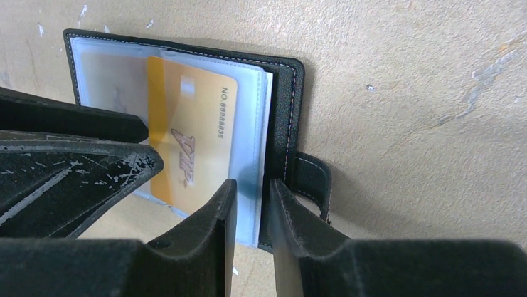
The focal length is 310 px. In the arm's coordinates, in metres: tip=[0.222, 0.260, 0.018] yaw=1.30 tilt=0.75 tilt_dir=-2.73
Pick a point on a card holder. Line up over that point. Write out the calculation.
Card holder: pixel (295, 167)
Spot straight below the gripper: (253, 184)
Gap right in the image ~ 0.019 m
Gap up in the image ~ 0.010 m
Image right, in the arm's axes = (cos(yaw), sin(yaw)) = (cos(1.30), sin(1.30)) = (0.267, 0.964)
Image up, in the arm's axes = (-sin(yaw), cos(yaw)) = (-0.964, 0.267)
Move = gap right * image right + gap up * image up = 0.019 * (0.267, 0.964) + 0.010 * (-0.964, 0.267) = (-0.005, 0.021) m
Target = tip + move = (0.222, 0.260) + (-0.005, 0.021) = (0.217, 0.281) m
Length of the move = sqrt((-0.005)**2 + 0.021**2) = 0.022 m
Lined up already (within 0.02 m)? 0.022 >= 0.02, so no
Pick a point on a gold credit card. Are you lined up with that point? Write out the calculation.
Gold credit card: pixel (193, 94)
Spot straight below the gripper: (253, 184)
Gap right in the image ~ -0.031 m
Gap up in the image ~ 0.041 m
Image right, in the arm's axes = (cos(yaw), sin(yaw)) = (cos(1.30), sin(1.30)) = (0.267, 0.964)
Image up, in the arm's axes = (-sin(yaw), cos(yaw)) = (-0.964, 0.267)
Move = gap right * image right + gap up * image up = -0.031 * (0.267, 0.964) + 0.041 * (-0.964, 0.267) = (-0.048, -0.019) m
Target = tip + move = (0.222, 0.260) + (-0.048, -0.019) = (0.174, 0.241) m
Length of the move = sqrt((-0.048)**2 + (-0.019)**2) = 0.052 m
Lined up (within 0.02 m)? 0.052 >= 0.02, so no
